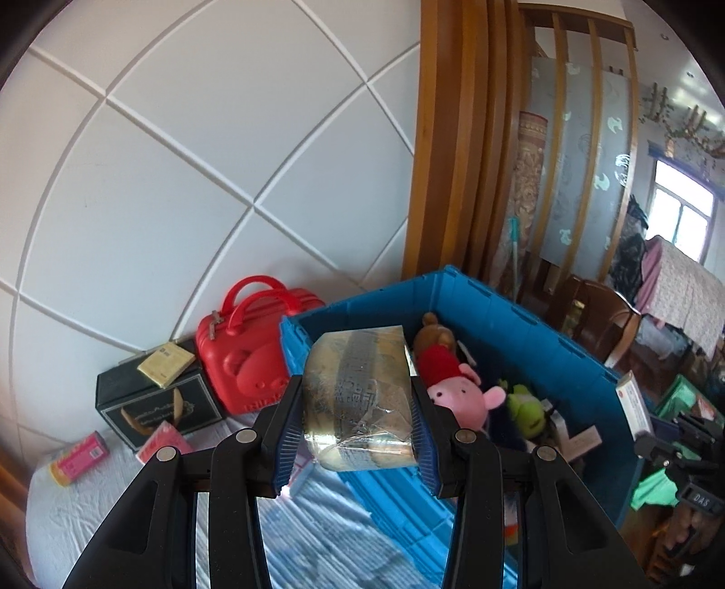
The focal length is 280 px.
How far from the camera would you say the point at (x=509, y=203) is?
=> About 1000 mm
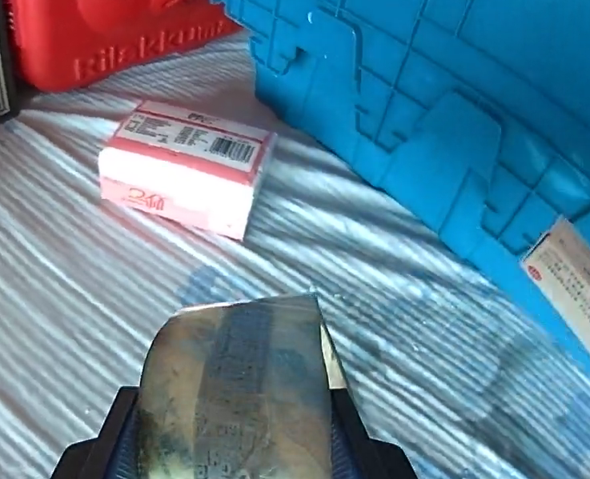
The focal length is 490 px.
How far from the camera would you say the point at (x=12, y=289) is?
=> About 304 mm
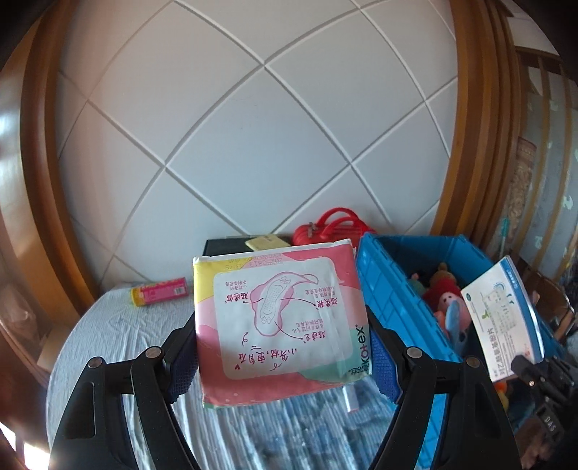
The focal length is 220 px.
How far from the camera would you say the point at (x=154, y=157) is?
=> About 568 mm
